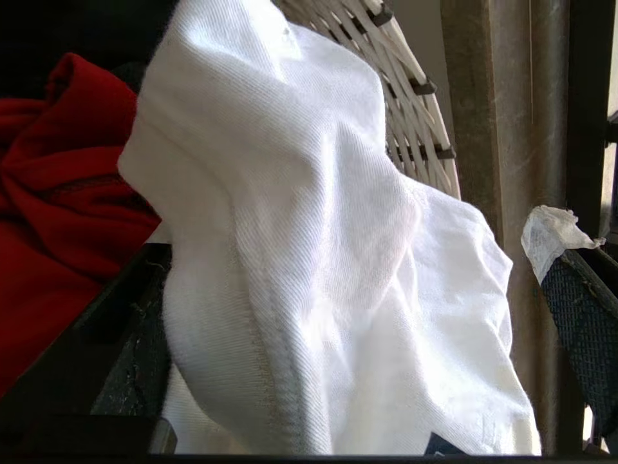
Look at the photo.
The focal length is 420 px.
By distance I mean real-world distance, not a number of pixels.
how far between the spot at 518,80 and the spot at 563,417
~0.519 metres
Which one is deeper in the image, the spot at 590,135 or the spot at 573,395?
the spot at 573,395
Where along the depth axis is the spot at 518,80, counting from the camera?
~0.367 metres
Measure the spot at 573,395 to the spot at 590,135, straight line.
~0.413 metres
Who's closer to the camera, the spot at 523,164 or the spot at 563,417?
the spot at 523,164
